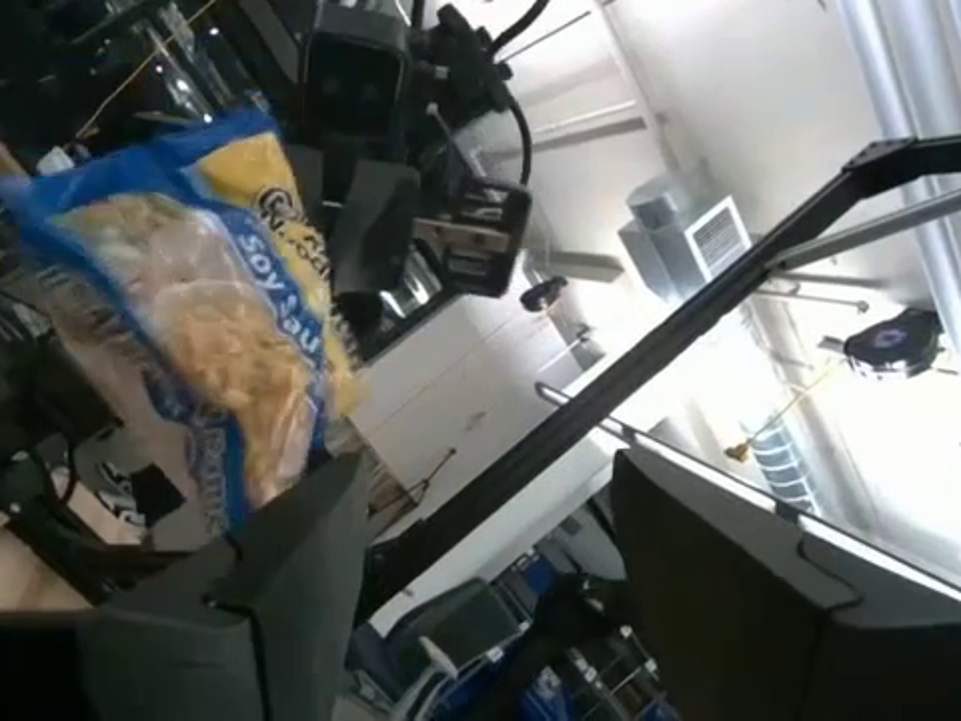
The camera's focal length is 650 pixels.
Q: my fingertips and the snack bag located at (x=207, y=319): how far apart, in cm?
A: 11.9 centimeters
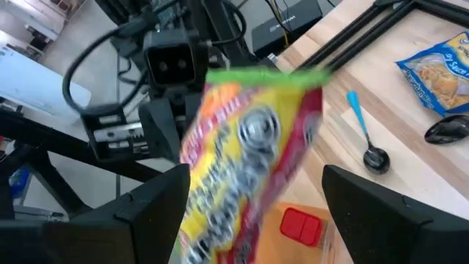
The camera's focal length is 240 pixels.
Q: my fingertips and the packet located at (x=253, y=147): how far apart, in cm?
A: 1.5 centimeters
